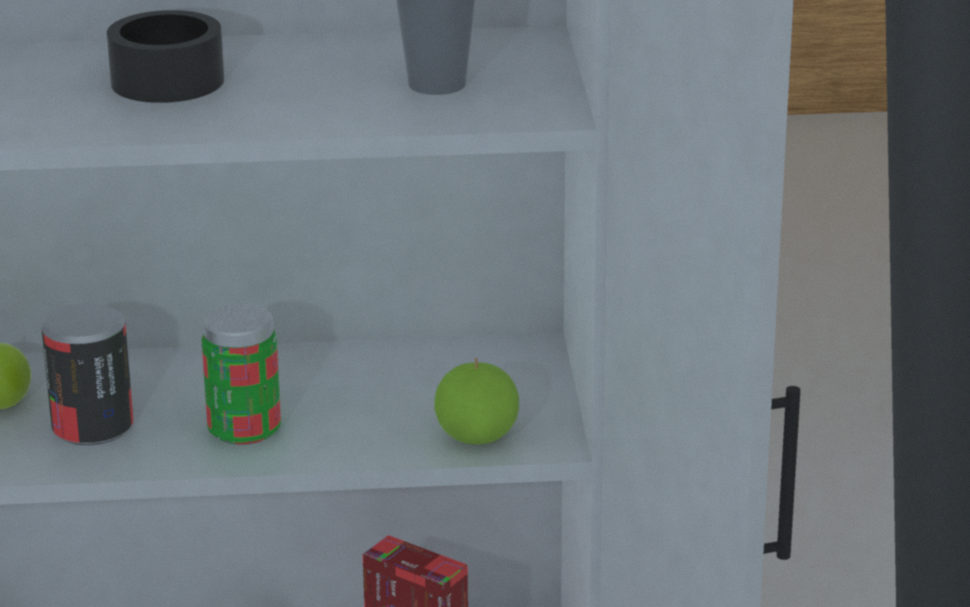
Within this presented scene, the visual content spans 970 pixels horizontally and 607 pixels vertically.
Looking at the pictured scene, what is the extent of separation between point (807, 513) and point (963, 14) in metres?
2.245

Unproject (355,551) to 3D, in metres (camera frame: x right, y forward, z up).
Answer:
(-0.132, 2.426, -0.252)

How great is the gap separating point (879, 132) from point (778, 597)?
4.254 feet

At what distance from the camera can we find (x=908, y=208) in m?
0.478

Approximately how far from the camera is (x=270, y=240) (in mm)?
2264

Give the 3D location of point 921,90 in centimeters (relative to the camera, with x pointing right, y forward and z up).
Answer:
(8.5, 46.4, 4.1)

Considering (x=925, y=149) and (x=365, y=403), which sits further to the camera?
(x=365, y=403)

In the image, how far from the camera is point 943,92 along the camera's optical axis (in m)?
0.459

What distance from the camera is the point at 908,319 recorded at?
0.489 meters

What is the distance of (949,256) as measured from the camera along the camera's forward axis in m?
0.473

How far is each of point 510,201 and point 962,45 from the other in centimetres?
181.2

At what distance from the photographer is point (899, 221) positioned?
1.587 ft

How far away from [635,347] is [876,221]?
1.450 metres

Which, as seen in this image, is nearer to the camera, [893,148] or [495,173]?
[893,148]

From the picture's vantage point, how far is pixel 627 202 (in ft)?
6.367

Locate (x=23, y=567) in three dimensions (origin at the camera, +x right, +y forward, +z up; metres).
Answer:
(-0.467, 2.407, -0.267)

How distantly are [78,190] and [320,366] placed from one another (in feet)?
0.923

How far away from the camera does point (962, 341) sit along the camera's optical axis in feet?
1.570

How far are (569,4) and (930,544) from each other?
1677 mm

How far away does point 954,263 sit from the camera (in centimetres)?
47.2
